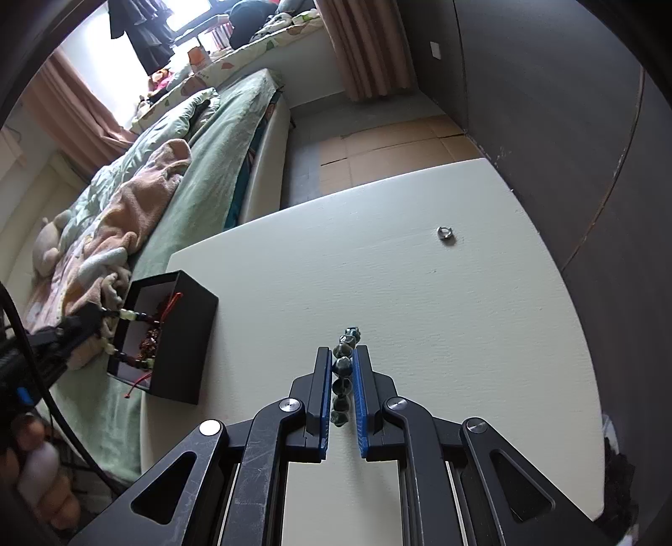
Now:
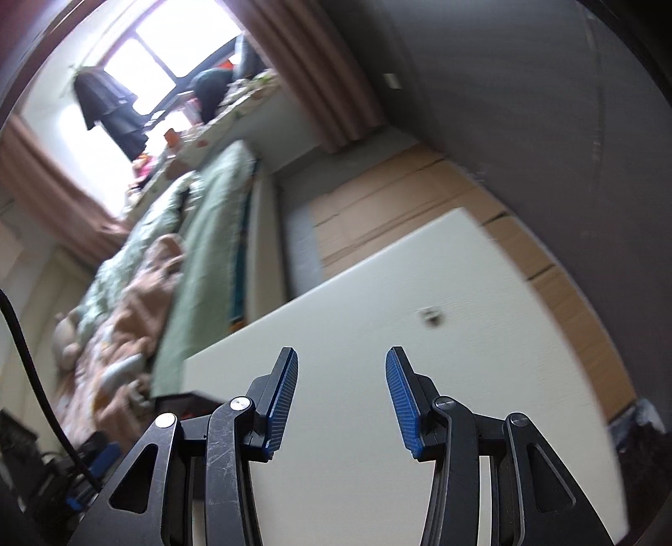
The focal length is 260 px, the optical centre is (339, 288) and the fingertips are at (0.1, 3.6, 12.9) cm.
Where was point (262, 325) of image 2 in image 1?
[263, 222]
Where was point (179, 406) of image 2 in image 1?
[158, 294]
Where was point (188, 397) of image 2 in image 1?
[169, 281]
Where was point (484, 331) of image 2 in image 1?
[493, 260]
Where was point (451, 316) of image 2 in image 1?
[464, 240]
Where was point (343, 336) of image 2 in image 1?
[348, 241]
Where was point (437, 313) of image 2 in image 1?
[450, 234]
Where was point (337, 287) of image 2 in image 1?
[347, 198]
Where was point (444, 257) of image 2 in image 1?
[463, 191]
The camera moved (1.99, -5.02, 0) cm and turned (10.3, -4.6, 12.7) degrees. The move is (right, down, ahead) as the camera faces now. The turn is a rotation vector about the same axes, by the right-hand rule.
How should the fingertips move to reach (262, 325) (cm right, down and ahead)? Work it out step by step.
Match in image 1: (263, 222)
Lens distortion: too large to triangulate
Depth by eye ≈ 29.7 cm
Right of the camera ≈ -9.2 cm
Down from the camera ≈ 4.4 cm
Offset = (right, down, depth) - fingertips = (-9.2, 4.4, 29.7) - (0.1, 3.6, 12.9) = (-9.3, 0.8, 16.8) cm
Would the fingertips close on that exact spot? no
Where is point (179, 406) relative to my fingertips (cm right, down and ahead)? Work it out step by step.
Match in image 1: (158, 294)
Lens distortion: too large to triangulate
Depth by eye ≈ 25.2 cm
Right of the camera ≈ -19.8 cm
Down from the camera ≈ 14.6 cm
Offset = (right, down, depth) - fingertips = (-19.8, 14.6, 25.2) - (0.1, 3.6, 12.9) = (-19.9, 11.0, 12.3) cm
Would the fingertips close on that exact spot? no
